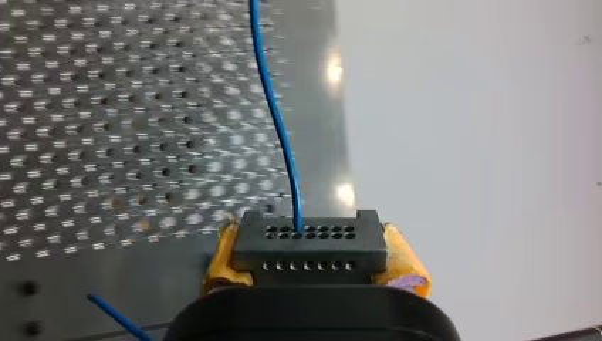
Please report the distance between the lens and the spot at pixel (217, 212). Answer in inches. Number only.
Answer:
13.5
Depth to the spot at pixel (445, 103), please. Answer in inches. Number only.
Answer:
15.2
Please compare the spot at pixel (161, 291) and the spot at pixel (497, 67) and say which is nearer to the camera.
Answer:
spot at pixel (161, 291)
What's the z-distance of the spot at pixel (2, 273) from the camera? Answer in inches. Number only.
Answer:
12.4
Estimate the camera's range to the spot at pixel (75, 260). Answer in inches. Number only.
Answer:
12.8
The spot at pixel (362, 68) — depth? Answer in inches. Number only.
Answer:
14.6
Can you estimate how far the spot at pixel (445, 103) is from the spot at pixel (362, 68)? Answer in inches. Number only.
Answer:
3.2
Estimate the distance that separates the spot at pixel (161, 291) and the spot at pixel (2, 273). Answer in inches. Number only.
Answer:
4.5
